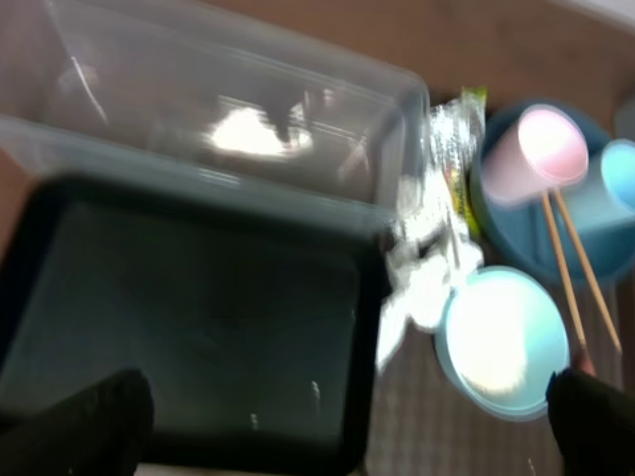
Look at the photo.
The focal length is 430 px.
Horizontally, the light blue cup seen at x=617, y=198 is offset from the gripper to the right.
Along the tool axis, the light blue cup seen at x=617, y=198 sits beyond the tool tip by 0.30 m.
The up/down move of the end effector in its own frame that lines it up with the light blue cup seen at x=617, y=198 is 0.07 m down.
